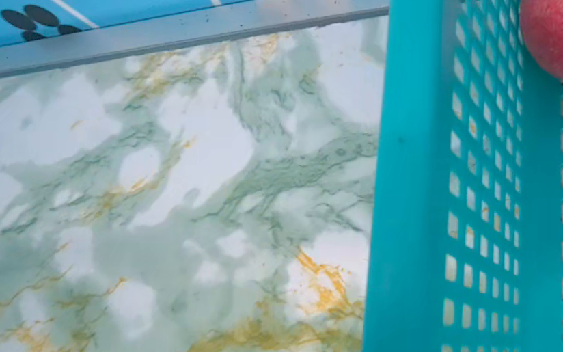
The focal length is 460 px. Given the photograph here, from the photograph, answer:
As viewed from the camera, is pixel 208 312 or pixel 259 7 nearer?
pixel 208 312

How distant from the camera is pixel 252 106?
0.909ft

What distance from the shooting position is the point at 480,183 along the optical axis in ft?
0.44

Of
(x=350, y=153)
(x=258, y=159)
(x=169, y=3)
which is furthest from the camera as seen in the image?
(x=169, y=3)

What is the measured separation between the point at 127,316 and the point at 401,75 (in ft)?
0.70

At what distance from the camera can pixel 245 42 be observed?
11.64 inches

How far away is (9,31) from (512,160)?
37.1 centimetres

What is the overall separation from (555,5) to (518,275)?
9.4cm

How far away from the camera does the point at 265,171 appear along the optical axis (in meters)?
0.26

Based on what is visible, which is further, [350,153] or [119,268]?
[119,268]

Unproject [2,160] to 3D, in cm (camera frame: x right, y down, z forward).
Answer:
(-17.8, -0.6, 35.9)

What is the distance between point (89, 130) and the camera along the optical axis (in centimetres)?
33.1

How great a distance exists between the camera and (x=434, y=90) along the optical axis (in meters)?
0.11

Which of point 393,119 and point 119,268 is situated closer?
point 393,119

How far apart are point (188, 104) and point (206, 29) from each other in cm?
4.8

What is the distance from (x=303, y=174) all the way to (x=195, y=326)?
0.09 metres

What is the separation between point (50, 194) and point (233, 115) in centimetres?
13.1

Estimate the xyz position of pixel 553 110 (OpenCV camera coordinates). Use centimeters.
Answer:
(12.1, -2.8, 18.7)

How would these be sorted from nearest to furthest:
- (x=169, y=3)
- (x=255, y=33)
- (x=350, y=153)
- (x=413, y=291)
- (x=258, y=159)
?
(x=413, y=291), (x=350, y=153), (x=258, y=159), (x=255, y=33), (x=169, y=3)

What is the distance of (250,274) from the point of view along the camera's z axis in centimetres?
24.2

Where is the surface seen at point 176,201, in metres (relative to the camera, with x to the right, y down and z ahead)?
(-0.055, 0.015, 0.279)

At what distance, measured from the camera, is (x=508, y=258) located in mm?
152

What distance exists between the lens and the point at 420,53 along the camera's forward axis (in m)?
0.11
